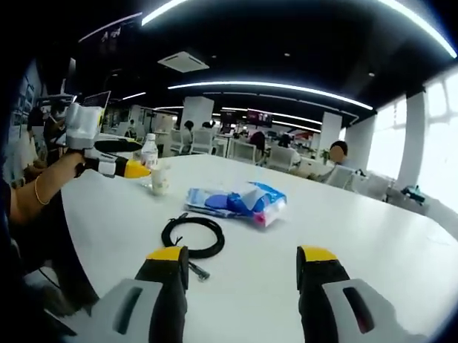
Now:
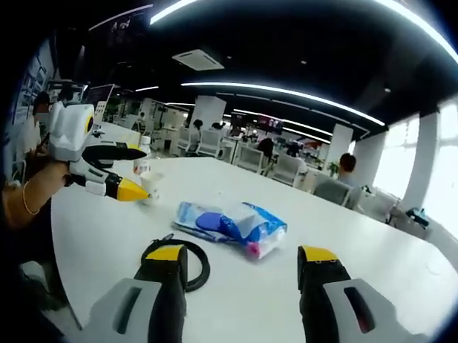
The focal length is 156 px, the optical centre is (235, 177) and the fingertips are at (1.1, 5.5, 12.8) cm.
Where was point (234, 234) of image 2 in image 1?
[240, 209]
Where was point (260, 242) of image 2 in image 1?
[264, 210]
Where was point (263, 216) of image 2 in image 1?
[265, 189]
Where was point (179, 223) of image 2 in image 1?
[190, 204]
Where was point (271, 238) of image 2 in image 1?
[273, 207]
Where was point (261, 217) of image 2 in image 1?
[263, 191]
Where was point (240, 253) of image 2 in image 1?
[248, 224]
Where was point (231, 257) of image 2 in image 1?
[241, 228]
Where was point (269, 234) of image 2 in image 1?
[272, 203]
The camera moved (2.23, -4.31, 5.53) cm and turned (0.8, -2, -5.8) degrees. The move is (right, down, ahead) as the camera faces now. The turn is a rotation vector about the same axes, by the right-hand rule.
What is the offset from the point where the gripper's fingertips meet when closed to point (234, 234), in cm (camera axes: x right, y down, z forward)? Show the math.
Match in image 1: (240, 209)
Lens distortion: too large to triangulate
Estimated depth ~ 34.4 cm
Right of the camera ~ -0.3 cm
Down from the camera ~ 13.3 cm
From the fingertips = (right, down, depth) - fingertips = (-0.3, 13.3, 34.4) - (1.1, 5.5, 12.8) = (-1.4, 7.8, 21.6) cm
If I closed now, would that point be between the fingertips? no
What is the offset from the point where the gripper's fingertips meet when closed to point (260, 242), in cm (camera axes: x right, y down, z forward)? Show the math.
Match in image 1: (264, 210)
Lens distortion: too large to triangulate
Estimated depth ~ 30.2 cm
Right of the camera ~ 5.1 cm
Down from the camera ~ 13.5 cm
From the fingertips = (right, down, depth) - fingertips = (5.1, 13.5, 30.2) - (1.1, 5.5, 12.8) = (4.0, 8.0, 17.4) cm
If I closed now, would that point be between the fingertips? no
